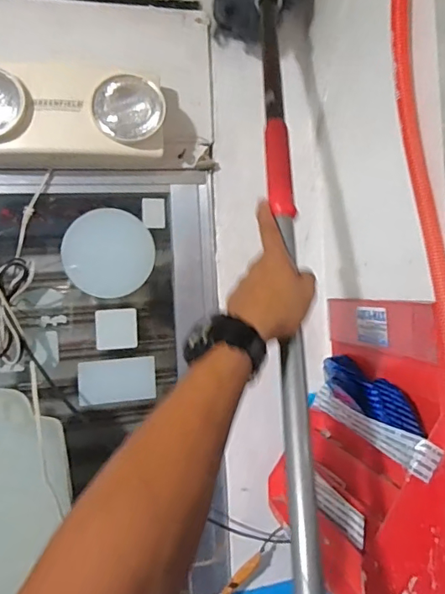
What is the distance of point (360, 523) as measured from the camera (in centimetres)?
60.9

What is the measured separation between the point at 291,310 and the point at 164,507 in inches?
8.24

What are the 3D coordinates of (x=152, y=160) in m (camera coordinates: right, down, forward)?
(-0.111, -0.221, 0.783)

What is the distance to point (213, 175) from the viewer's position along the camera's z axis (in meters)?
0.831

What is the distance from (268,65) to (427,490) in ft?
1.836

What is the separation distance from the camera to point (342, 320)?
779 mm

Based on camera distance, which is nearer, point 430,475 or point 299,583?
point 299,583

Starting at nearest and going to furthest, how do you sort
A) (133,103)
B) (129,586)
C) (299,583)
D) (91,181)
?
1. (129,586)
2. (299,583)
3. (133,103)
4. (91,181)

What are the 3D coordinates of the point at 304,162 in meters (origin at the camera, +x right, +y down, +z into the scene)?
(0.146, -0.241, 0.858)

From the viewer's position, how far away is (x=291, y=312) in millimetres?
453

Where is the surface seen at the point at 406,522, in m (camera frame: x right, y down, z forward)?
(0.203, 0.245, 0.547)

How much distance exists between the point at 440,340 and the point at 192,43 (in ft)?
2.025

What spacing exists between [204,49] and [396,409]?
2.110 feet

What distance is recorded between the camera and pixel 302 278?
19.07 inches

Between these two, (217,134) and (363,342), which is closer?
(363,342)

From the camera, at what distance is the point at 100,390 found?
2.726 ft

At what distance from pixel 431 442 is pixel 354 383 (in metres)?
0.130

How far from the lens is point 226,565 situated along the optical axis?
0.873 m

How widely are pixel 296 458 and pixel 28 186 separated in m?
0.587

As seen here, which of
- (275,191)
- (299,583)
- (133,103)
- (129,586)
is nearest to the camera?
(129,586)

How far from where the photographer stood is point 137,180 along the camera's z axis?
810mm

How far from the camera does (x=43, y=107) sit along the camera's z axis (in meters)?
0.694
